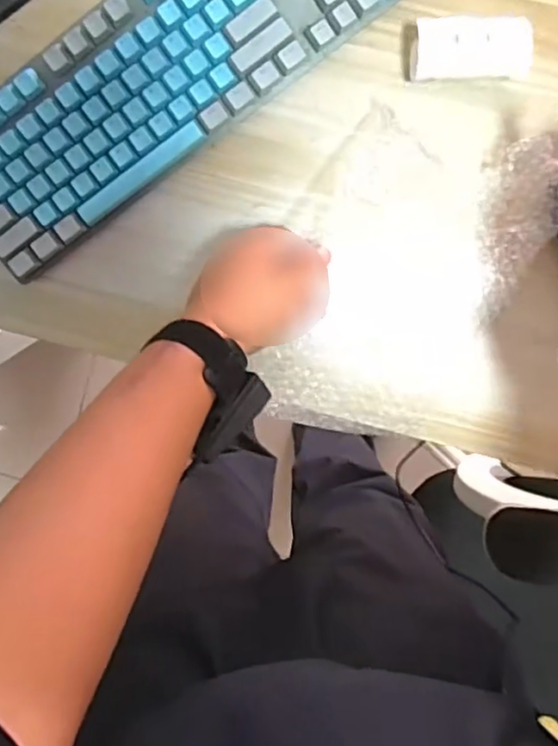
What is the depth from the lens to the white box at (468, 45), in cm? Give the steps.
Opposite edges: (402, 50), (534, 46)
True span across the line of sight: about 9.7 cm
Span in the image = sqrt((534 - 402)^2 + (50 - 46)^2) = 132 px
Focal length: about 650 px
Distance from the camera = focal length * true span / span in the image = 650 * 9.7 / 132 = 47.8 cm
